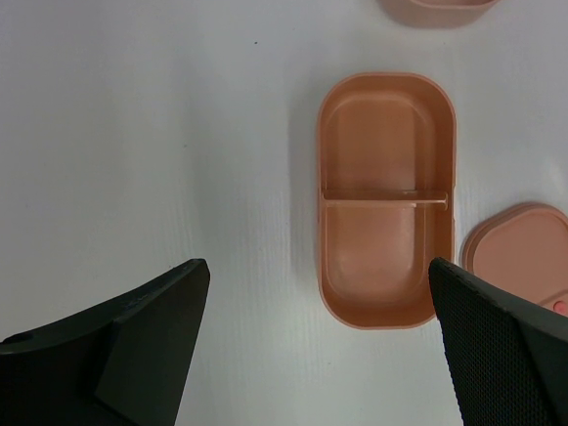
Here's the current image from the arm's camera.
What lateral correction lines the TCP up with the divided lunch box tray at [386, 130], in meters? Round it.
0.06 m right
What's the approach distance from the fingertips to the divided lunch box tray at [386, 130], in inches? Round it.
7 in
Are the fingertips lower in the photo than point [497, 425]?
no
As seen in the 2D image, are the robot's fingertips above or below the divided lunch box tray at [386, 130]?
below
